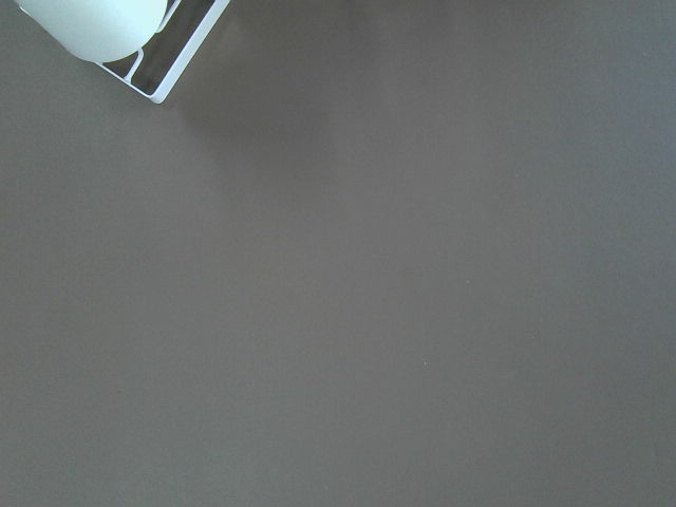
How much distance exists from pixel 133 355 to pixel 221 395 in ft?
0.232

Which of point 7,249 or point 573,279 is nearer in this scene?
point 573,279

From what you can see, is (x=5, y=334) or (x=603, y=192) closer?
(x=603, y=192)

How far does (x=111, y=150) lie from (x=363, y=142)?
0.187 m

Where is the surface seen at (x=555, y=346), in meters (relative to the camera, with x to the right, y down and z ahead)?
(0.148, 0.062, 0.335)

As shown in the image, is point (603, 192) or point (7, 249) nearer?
point (603, 192)

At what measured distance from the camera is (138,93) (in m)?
0.363

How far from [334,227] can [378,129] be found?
0.077 m

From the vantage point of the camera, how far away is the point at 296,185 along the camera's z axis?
352mm

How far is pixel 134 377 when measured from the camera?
14.00 inches

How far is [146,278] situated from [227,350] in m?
0.080

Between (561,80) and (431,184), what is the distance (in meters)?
0.115

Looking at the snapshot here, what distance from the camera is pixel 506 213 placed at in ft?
1.119

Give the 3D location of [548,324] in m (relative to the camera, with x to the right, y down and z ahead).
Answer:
(0.144, 0.047, 0.336)

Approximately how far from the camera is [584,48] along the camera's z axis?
34.1cm

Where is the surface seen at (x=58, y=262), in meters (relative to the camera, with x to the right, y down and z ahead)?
(-0.207, 0.004, 0.363)

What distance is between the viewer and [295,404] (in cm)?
34.6

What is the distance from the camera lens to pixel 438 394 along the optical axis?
33.9 cm

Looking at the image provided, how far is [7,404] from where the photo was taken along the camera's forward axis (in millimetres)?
362

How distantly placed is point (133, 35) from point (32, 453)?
11.92 inches

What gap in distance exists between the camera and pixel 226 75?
1.178 ft
